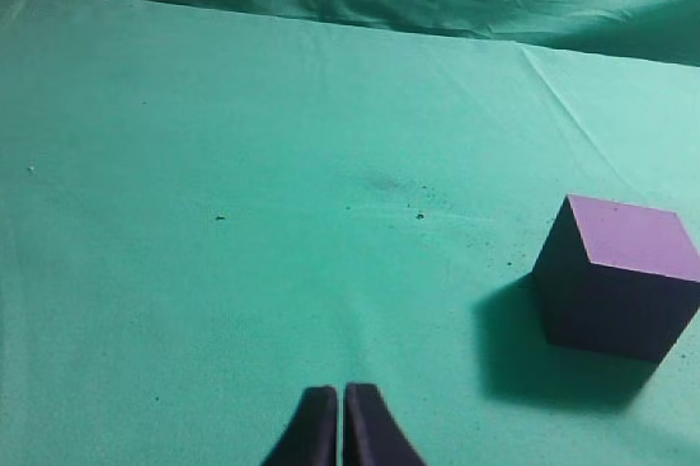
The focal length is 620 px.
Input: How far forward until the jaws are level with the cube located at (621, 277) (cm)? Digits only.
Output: 18.6
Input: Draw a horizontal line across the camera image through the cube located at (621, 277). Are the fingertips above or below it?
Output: below
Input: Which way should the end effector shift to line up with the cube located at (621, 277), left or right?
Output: right
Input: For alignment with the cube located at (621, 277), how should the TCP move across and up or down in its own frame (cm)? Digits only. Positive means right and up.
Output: (13.8, -4.2)
